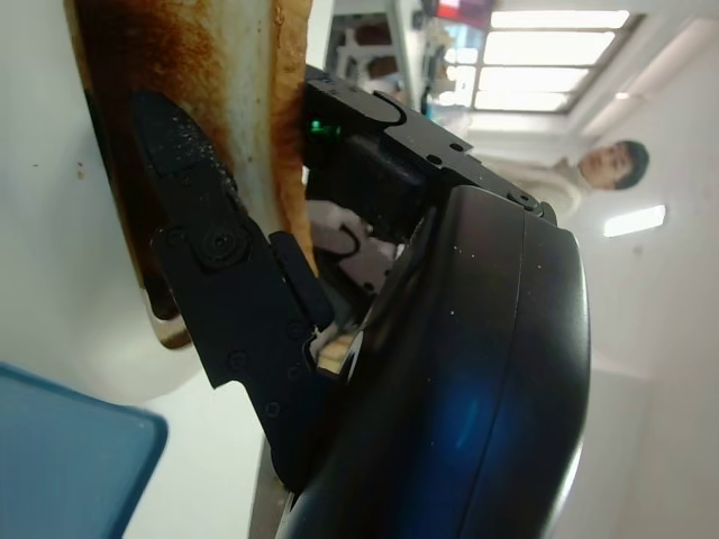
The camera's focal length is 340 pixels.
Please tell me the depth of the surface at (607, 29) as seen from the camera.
8.8 feet, roughly.
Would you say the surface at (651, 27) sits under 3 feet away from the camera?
no
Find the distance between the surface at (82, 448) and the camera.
Its depth is about 0.9 feet.
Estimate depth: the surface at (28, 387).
That's 0.7 feet.
